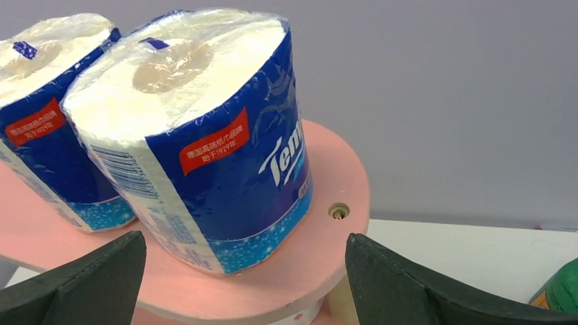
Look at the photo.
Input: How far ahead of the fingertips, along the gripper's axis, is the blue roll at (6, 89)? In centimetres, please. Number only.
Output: 7.9
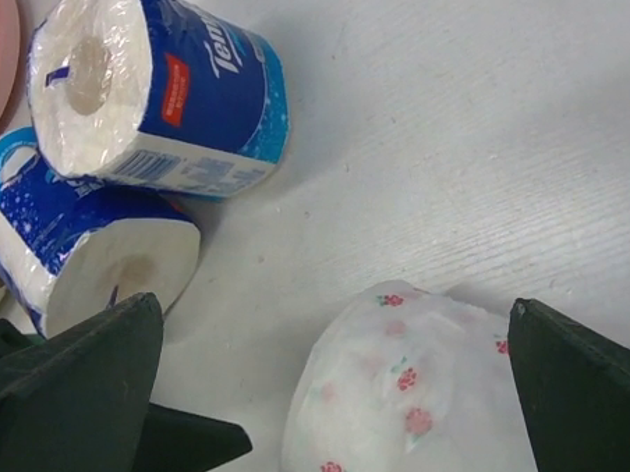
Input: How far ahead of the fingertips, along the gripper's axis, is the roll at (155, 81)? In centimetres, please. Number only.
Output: 15.3
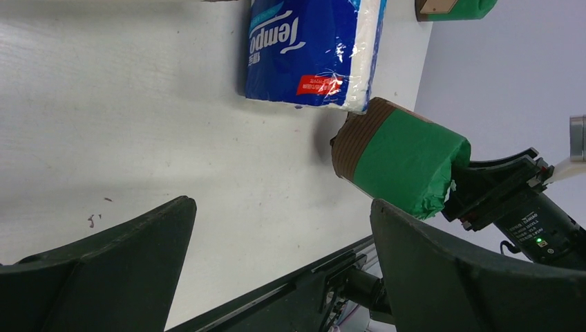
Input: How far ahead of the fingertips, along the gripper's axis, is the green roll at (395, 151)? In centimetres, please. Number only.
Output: 14.3
